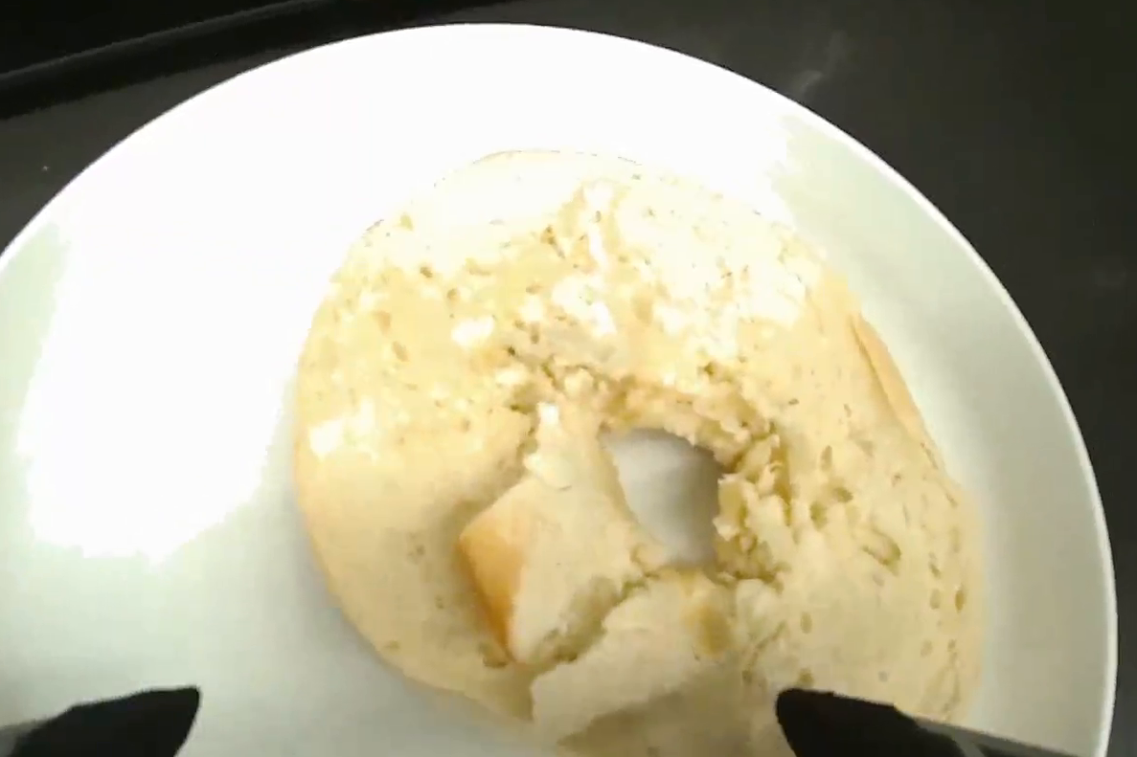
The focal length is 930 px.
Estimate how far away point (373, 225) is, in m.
0.15
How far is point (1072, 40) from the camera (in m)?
0.19
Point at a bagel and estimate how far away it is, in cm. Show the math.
Pixel: (550, 304)
Endpoints: (327, 293), (976, 677)
Span in pixels = √((976 − 327)² + (677 − 293)²) = 754 px
Actual span ≈ 11.2 cm
Distance = focal length × actual span / span in pixels = 930 × 11.2 / 754 = 13.8 cm
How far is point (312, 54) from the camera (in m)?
0.16
